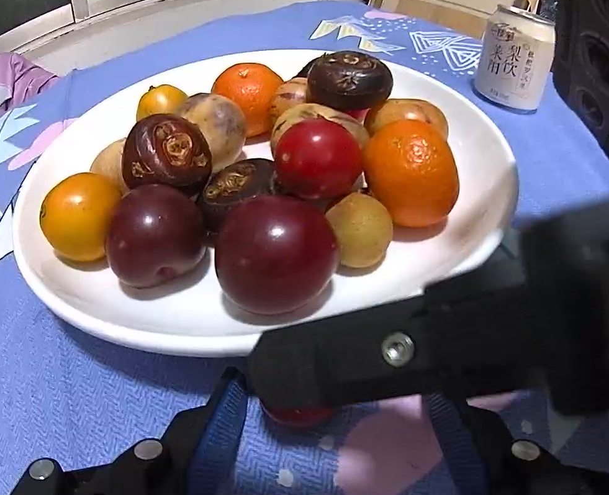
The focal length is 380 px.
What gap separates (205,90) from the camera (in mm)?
262

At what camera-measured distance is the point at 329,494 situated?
0.099 meters

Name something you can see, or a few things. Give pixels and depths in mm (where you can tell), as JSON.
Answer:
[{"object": "white drink can", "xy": [513, 58], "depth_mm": 255}, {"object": "small red fruit", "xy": [297, 415]}, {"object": "white plate", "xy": [473, 145], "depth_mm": 191}]

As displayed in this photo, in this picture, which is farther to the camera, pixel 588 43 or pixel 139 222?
pixel 139 222

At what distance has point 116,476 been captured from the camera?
0.211 ft

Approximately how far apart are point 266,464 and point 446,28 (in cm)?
54.8

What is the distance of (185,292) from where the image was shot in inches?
5.63

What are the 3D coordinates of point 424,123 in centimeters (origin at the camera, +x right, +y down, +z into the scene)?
(5.0, -5.3, 15.1)

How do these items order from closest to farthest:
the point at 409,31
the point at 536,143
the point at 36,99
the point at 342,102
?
the point at 342,102 < the point at 536,143 < the point at 36,99 < the point at 409,31

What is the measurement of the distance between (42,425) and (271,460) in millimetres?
94

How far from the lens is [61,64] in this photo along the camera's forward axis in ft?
3.078

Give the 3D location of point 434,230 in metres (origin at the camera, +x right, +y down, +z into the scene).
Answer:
(0.057, -0.008, 0.162)

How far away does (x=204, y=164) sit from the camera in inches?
6.32

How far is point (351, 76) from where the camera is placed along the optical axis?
0.171m

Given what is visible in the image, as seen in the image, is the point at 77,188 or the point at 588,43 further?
the point at 77,188

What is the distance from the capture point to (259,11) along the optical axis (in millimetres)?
1212

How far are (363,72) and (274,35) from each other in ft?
1.012
